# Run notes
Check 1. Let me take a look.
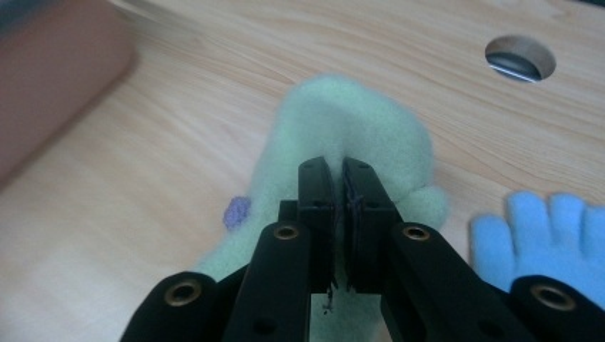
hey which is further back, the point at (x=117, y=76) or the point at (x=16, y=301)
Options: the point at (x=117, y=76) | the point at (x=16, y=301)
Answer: the point at (x=117, y=76)
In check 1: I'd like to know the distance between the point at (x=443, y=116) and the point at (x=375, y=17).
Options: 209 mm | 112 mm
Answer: 112 mm
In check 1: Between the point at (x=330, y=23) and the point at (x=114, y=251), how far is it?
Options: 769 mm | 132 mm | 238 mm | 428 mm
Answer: 238 mm
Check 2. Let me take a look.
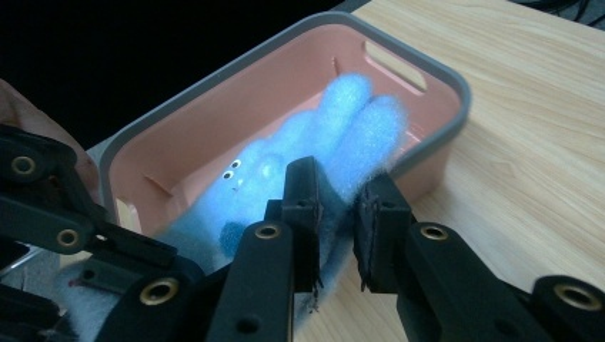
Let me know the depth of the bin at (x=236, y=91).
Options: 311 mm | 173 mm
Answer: 311 mm
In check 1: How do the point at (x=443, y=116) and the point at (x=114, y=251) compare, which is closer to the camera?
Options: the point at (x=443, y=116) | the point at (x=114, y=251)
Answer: the point at (x=114, y=251)
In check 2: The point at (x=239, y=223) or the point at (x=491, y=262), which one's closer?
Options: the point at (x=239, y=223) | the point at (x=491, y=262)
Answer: the point at (x=239, y=223)
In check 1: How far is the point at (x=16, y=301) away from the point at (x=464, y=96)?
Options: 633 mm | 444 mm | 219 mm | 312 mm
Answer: 312 mm
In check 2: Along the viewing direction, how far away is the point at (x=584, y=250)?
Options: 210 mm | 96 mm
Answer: 210 mm
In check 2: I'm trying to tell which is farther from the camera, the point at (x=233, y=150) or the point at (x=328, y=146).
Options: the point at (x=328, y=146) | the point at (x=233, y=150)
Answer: the point at (x=233, y=150)
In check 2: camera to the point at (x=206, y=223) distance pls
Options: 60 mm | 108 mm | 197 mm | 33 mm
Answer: 108 mm
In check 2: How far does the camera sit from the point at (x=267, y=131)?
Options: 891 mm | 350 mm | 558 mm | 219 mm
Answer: 350 mm
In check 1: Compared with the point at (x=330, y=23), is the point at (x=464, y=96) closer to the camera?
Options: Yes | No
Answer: Yes
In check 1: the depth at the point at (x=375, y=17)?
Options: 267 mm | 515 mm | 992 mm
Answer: 267 mm
